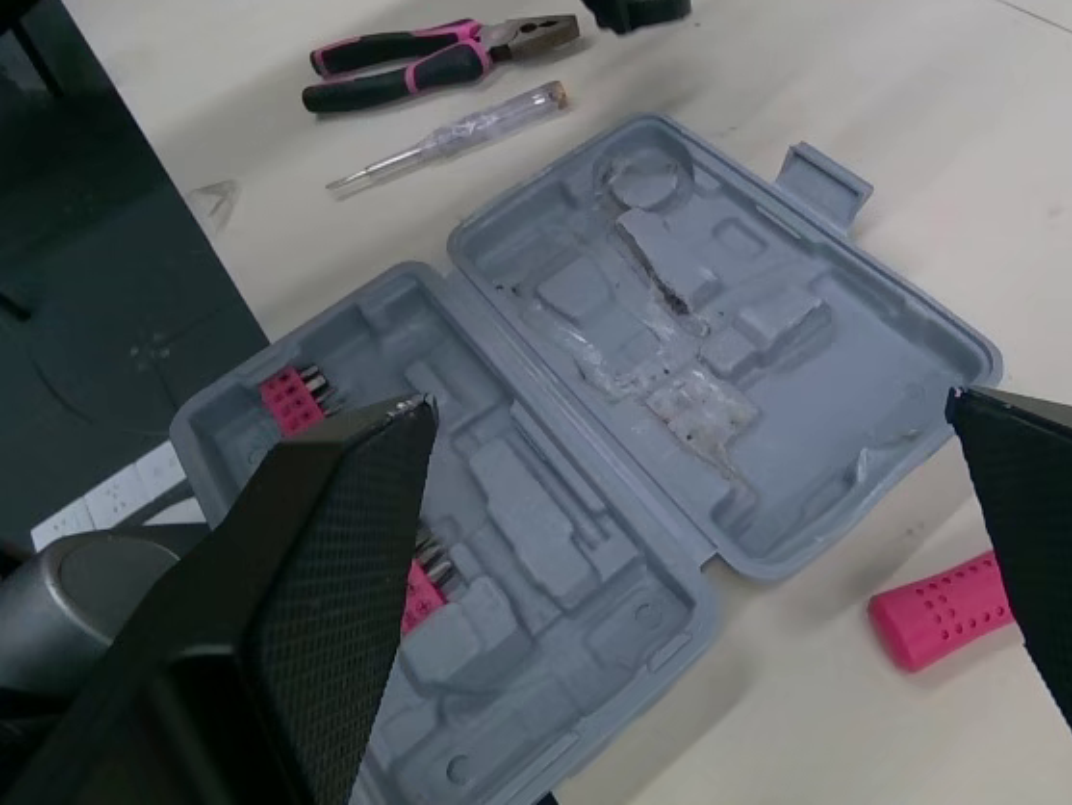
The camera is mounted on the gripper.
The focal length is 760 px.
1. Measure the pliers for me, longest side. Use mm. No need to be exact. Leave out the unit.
153
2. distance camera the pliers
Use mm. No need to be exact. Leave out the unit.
408
